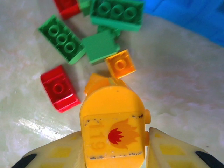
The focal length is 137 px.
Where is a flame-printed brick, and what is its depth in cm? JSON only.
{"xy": [112, 127], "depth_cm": 8.0}
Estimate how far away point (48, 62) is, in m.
0.20
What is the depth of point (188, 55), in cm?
20.9
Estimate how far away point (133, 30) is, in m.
0.18
